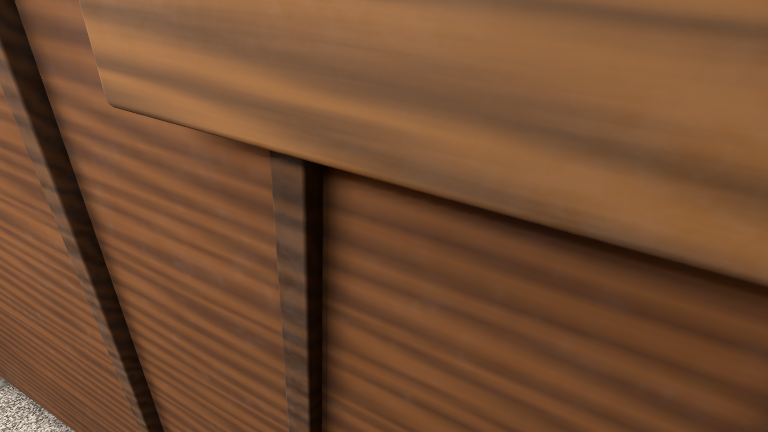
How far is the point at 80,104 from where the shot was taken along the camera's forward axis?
61.7 cm

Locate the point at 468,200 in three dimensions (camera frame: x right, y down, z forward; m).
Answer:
(0.064, -0.012, 0.287)

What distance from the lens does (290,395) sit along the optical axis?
64.7 cm

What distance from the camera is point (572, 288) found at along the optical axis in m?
0.388

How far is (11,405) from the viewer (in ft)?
5.652

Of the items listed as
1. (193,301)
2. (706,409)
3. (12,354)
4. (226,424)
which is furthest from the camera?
(12,354)

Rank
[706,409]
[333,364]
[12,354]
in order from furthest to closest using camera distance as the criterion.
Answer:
[12,354]
[333,364]
[706,409]

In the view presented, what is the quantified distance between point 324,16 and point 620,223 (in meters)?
0.247

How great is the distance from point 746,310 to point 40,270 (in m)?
1.395

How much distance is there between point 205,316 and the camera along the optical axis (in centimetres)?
73.4

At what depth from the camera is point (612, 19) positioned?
20.6 centimetres

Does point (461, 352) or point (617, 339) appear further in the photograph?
point (461, 352)

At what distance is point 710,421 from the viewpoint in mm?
385

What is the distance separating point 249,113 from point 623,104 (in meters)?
0.287

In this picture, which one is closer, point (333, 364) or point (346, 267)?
point (346, 267)

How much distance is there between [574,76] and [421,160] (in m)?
0.113

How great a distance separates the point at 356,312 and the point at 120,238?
52.7cm

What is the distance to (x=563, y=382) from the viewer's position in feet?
1.449

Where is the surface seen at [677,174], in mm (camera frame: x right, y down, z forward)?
(171, -24, 223)

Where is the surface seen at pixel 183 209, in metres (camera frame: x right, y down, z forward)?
(-0.324, -0.011, 0.617)

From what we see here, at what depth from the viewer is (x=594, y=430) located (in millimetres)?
452

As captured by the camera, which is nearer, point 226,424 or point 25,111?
point 25,111

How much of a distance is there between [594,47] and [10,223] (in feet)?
4.251
